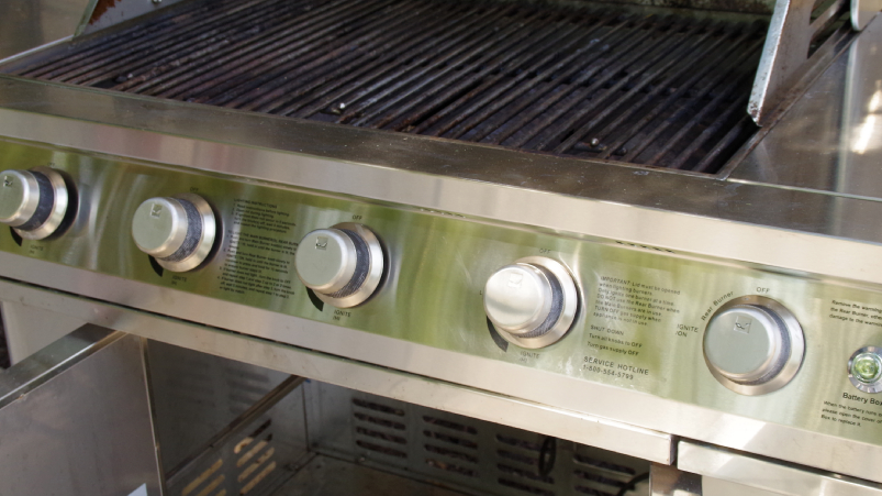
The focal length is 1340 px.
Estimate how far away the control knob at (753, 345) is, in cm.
93.8
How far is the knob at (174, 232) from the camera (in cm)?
117.6
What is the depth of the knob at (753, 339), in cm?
93.8
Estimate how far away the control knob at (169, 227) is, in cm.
117.6
